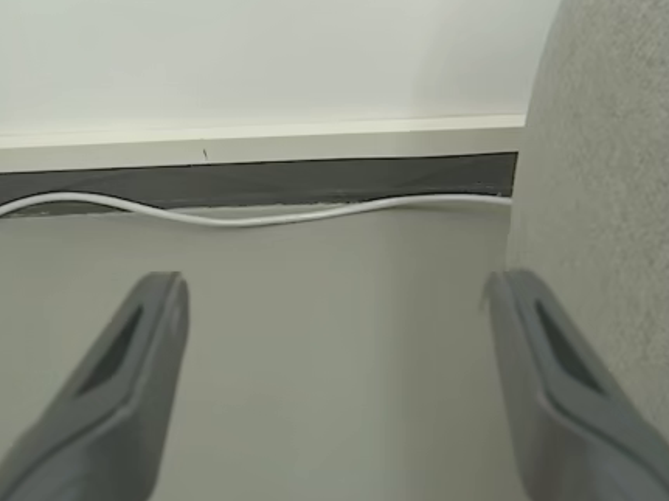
Operator: Work out how far point (x=348, y=301) is from the camera's viewpoint. Give it in cm.
Robot: 46.8
Operator: depth of point (x=213, y=211)
Give it in cm.
Robot: 53.1
Operator: For this image, is point (x=478, y=197) less than 20 cm away from the camera?
Robot: Nope.
Operator: Any idea how far point (x=374, y=143) is from point (x=478, y=197), in cm?
Robot: 7.7
Operator: Need depth of point (x=123, y=24) from the camera. Give it in cm.
Robot: 45.1
